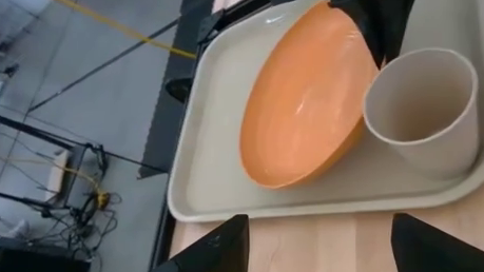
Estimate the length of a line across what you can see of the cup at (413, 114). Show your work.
Actual size ≈ 7.9 cm
Opposite edges: (364, 115), (477, 113)
Size in the image = √((477 - 364)² + (115 - 113)²) = 113 px
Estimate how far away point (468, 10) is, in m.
0.36
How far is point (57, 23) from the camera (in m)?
5.13
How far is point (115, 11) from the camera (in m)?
4.04
